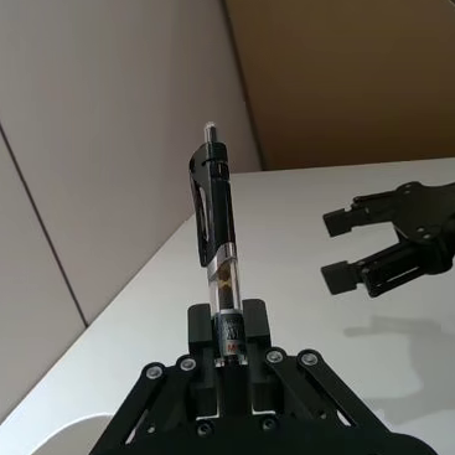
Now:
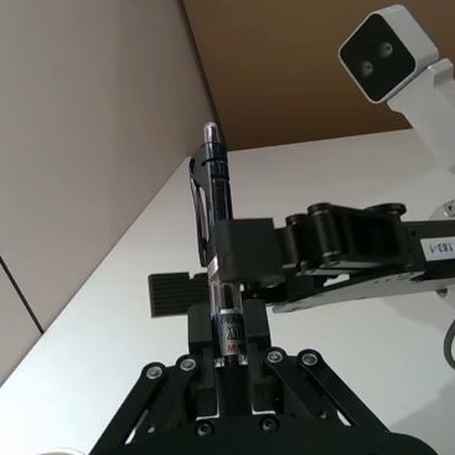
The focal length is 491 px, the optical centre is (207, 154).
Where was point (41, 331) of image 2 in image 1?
[86, 325]
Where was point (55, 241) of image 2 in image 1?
[103, 243]
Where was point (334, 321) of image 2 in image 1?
[363, 333]
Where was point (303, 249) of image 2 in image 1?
moved
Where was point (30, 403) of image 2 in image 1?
[76, 389]
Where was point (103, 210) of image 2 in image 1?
[148, 218]
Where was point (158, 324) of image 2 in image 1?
hidden
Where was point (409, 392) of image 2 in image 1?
[433, 401]
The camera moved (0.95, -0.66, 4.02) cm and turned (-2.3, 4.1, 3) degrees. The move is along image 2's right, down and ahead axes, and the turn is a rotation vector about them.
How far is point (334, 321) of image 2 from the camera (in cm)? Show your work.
In image 1: (363, 333)
Lens distortion: small
With the camera's turn undone = (363, 333) rotated by (2.3, -4.1, -3) degrees = (332, 300)
Shift in y = 300 - 321 = -21 px
Pixels from centre = 300 - 154 = 146 px
Depth = (focal length × move down - pixels from centre × move ahead) / shift = (491 × (-0.66) - 146 × 4.02) / (-21) = (-324.06 - 586.92) / (-21) = -910.98 / (-21) = 43.4 cm
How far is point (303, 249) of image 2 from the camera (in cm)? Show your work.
In image 1: it moved, so can't triangulate
Depth ≈ 15.1 cm
